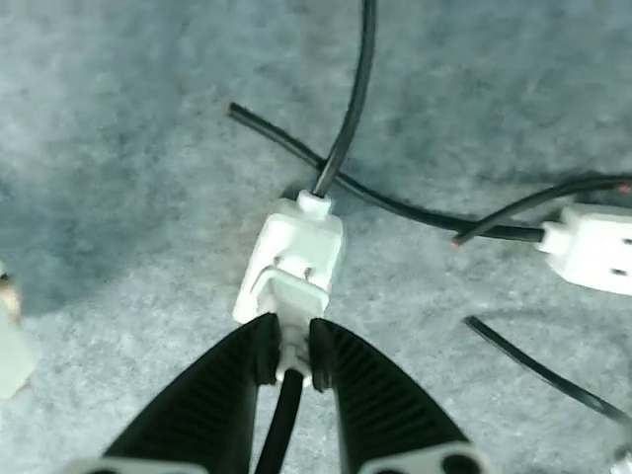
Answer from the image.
(1) What is the distance between the camera and the spot at <65, 120>?
Solution: 0.154 metres
(2) distance camera the white outlet socket at pixel <299, 242>
Solution: 0.144 metres
(3) delta depth the spot at <469, 157> vs the white two-prong plug at pixel <287, 298>?
Solution: 0.029 metres
